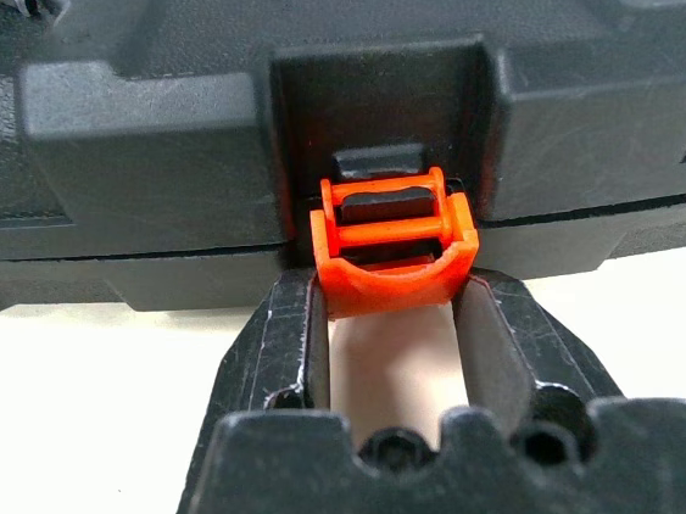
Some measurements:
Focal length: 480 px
how much further back is the point at column 453, row 401 compared to the point at column 115, row 31
Roughly 2.7cm.
Given the point at column 573, row 31 and the point at column 159, row 496, return the one farther from the camera.
The point at column 159, row 496.
What is the depth value of the point at column 53, row 130?
Roughly 7.3cm.
How much farther than the point at column 256, row 244 is the point at column 216, row 342 from the camera?
Roughly 3.8cm.
Can you measure the point at column 256, row 244 to the point at column 159, row 496?
Roughly 6.1cm.
